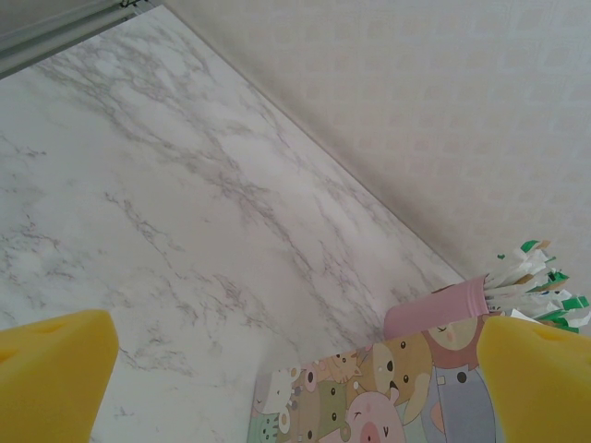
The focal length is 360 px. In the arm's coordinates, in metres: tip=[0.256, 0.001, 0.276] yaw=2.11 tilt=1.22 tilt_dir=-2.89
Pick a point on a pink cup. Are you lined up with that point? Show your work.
Pink cup: at (458, 302)
Going straight down, the gripper lands at: (80, 415)
Error right in the picture ≈ 0.365 m
Error up in the picture ≈ 0.149 m
Picture right, in the arm's axes = (cos(yaw), sin(yaw)) = (cos(2.11), sin(2.11)) = (-0.513, 0.858)
Picture up, in the arm's axes = (-sin(yaw), cos(yaw)) = (-0.858, -0.513)
Move = error right * picture right + error up * picture up = 0.365 * (-0.513, 0.858) + 0.149 * (-0.858, -0.513) = (-0.315, 0.237) m
New position = tip + move = (0.256, 0.001) + (-0.315, 0.237) = (-0.059, 0.238) m
Length of the move = sqrt((-0.315)^2 + 0.237^2) = 0.394 m
Lined up (within 0.02 m)? 0.394 >= 0.02, so no
